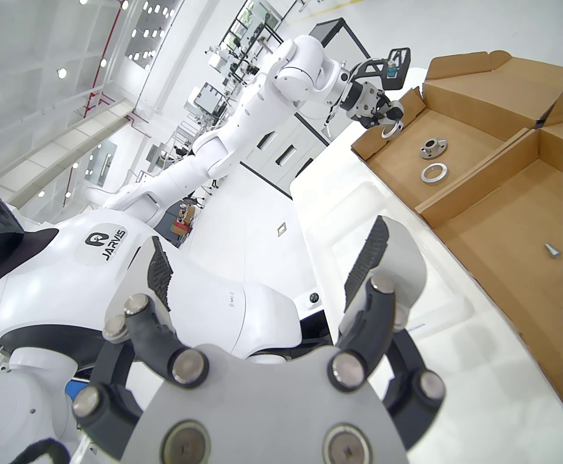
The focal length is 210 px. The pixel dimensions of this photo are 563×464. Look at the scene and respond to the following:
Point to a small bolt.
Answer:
(551, 251)

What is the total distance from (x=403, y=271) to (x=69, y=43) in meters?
6.099

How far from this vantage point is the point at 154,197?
1.726ft

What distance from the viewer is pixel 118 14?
399.2cm

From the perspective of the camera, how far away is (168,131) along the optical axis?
5661 mm

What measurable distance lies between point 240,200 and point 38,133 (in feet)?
13.880

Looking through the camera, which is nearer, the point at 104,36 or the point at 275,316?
the point at 275,316

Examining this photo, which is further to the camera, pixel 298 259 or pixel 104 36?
pixel 104 36

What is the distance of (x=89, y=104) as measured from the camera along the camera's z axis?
4.869m

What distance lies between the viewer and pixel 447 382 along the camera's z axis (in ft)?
0.909

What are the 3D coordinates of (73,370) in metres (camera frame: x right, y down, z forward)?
(-0.308, 0.231, 0.318)

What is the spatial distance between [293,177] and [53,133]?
5956 mm

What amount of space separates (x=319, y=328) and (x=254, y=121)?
2.767ft

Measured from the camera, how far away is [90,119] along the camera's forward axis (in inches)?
187.19

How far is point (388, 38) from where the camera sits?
2159mm

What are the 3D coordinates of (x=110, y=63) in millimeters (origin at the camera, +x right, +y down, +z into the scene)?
(-3545, -3698, 4557)

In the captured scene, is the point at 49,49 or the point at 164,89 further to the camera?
the point at 164,89

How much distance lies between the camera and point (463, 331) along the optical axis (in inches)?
11.45
